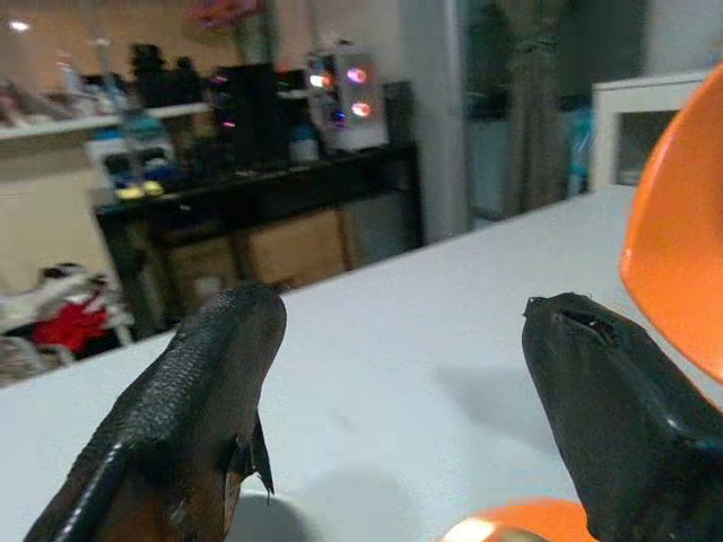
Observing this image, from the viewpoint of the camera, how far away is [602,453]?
0.07 m

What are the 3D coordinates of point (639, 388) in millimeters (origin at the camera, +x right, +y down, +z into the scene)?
(39, 17, 65)

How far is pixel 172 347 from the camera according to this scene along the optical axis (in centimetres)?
7.0

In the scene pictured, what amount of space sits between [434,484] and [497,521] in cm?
6.3

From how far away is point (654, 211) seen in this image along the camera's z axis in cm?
24.1

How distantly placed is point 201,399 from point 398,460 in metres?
0.27

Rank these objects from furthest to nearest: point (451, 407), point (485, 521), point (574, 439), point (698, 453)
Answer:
point (451, 407) > point (485, 521) > point (574, 439) > point (698, 453)

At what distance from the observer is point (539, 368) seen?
0.10 meters

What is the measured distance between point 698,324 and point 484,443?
0.15 metres

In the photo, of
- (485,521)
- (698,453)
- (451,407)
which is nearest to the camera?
(698,453)

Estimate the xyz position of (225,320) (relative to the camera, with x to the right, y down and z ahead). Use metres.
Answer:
(-0.023, 0.008, 0.077)

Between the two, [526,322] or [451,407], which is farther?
[451,407]

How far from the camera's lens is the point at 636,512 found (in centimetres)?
6.5

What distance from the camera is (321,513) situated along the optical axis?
0.902ft

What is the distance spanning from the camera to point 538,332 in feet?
0.31

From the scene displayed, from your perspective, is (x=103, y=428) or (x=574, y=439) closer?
(x=103, y=428)

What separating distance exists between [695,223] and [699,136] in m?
0.04

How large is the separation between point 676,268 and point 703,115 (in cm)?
7.8

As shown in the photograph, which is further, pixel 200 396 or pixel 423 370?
pixel 423 370

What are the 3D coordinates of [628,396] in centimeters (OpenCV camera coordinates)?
(3.8, 1.8, 6.6)

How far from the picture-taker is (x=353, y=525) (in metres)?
0.26

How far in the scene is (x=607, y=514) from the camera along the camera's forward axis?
0.237ft
